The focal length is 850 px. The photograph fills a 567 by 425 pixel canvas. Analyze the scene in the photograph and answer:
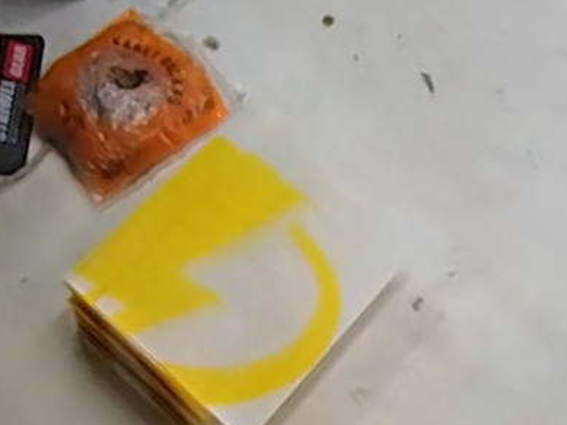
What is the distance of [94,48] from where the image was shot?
0.600 meters

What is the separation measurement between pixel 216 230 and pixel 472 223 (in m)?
0.184

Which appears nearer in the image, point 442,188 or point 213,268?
point 213,268

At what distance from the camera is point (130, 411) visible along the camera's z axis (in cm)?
51.4

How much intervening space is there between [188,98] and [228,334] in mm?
193

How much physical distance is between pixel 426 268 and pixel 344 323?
0.098 metres

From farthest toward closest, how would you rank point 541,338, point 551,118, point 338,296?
point 551,118 → point 541,338 → point 338,296

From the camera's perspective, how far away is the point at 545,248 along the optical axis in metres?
0.582

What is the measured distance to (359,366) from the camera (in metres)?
0.536

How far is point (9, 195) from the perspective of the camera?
0.575 meters

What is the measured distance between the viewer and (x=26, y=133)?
603 mm

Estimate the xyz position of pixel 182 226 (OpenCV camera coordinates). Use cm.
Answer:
(-6.0, 0.8, 50.2)

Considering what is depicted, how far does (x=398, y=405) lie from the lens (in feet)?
1.729

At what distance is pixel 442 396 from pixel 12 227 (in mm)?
298

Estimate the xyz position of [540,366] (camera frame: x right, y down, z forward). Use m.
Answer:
(0.156, 0.094, 0.541)

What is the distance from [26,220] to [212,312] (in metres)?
0.165

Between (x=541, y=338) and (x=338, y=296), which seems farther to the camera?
(x=541, y=338)

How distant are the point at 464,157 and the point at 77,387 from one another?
0.303 metres

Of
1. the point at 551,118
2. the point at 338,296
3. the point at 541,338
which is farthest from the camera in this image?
the point at 551,118

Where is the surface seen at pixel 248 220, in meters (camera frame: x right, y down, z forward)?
(-0.021, 0.005, 0.506)

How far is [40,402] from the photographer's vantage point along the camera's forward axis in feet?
1.690

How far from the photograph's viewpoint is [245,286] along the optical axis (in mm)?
492

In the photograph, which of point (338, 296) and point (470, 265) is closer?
point (338, 296)
